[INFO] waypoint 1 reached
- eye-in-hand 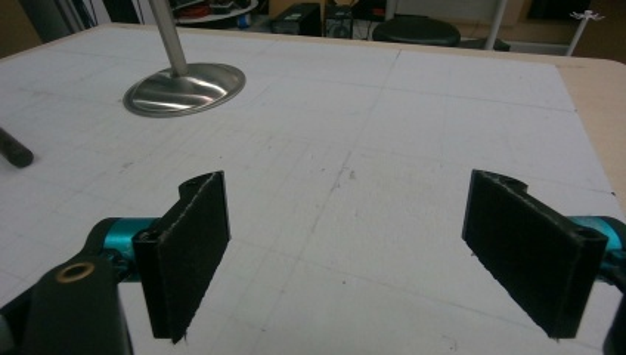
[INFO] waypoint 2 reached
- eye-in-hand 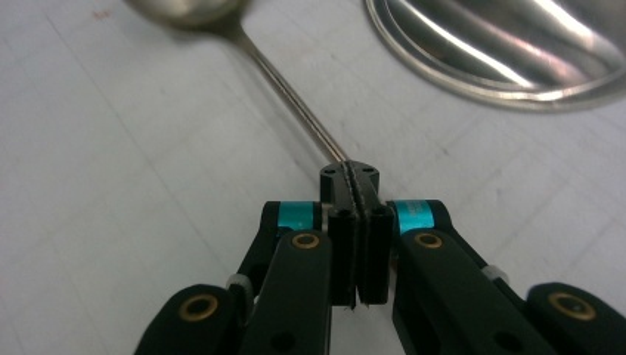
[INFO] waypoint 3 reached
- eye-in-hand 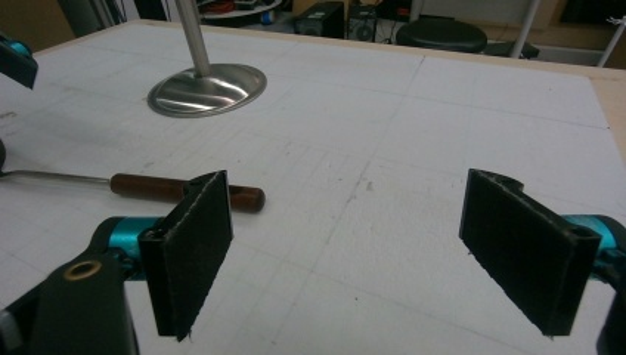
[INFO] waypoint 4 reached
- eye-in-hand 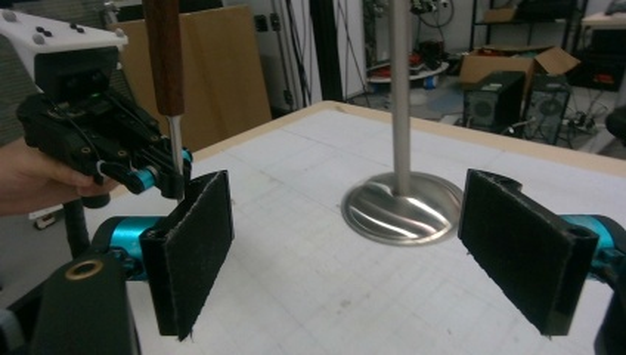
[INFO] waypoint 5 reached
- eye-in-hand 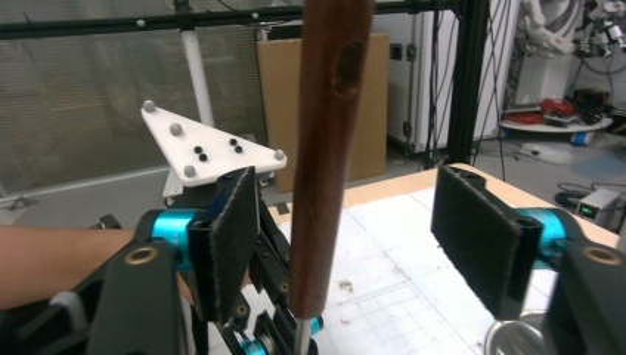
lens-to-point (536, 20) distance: 230.9 cm.
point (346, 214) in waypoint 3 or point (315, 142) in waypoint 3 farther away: Point (315, 142) in waypoint 3.
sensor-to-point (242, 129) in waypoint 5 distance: 257.2 cm.
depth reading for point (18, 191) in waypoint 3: 27.2 cm.
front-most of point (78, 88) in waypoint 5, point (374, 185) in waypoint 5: Point (374, 185) in waypoint 5.
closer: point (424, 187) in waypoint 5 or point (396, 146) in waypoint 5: Point (424, 187) in waypoint 5.
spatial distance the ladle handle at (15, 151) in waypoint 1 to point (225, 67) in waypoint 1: 24.4 cm.
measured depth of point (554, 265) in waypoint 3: 6.6 cm.
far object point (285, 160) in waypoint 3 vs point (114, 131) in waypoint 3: Point (114, 131) in waypoint 3.
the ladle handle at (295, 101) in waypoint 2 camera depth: 14.5 cm.
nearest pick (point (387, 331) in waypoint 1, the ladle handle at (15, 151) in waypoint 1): Point (387, 331) in waypoint 1.
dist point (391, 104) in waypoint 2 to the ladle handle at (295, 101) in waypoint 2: 4.2 cm.
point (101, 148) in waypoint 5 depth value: 233.5 cm.
